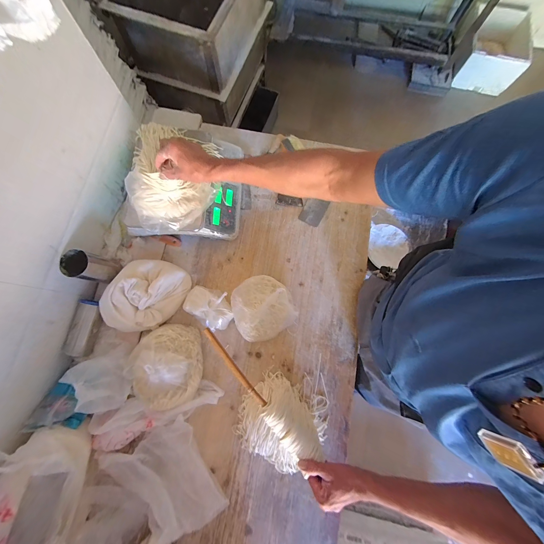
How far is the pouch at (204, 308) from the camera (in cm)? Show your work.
Endpoints: (189, 291), (231, 320)
Physical size ~ 14.9 cm
Size in pixels = sqrt((231 - 189)**2 + (320 - 291)**2) = 51 px
Focal length ~ 240 px
Depth = focal length * physical size / size in pixels = 240 * 14.9 / 51 = 70.1 cm
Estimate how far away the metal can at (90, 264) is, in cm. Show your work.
Endpoints: (59, 261), (120, 270)
Physical size ~ 17.2 cm
Size in pixels = sqrt((120 - 59)**2 + (270 - 261)**2) = 62 px
Depth = focal length * physical size / size in pixels = 240 * 17.2 / 62 = 66.6 cm
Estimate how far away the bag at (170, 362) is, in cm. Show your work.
Endpoints: (165, 324), (165, 410)
Physical size ~ 23.4 cm
Size in pixels = 410 - 324 = 86 px
Depth = focal length * physical size / size in pixels = 240 * 23.4 / 86 = 65.3 cm
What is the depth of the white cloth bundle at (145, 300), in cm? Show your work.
Endpoints: (101, 296), (186, 296)
Physical size ~ 24.7 cm
Size in pixels = 186 - 101 = 85 px
Depth = focal length * physical size / size in pixels = 240 * 24.7 / 85 = 69.7 cm
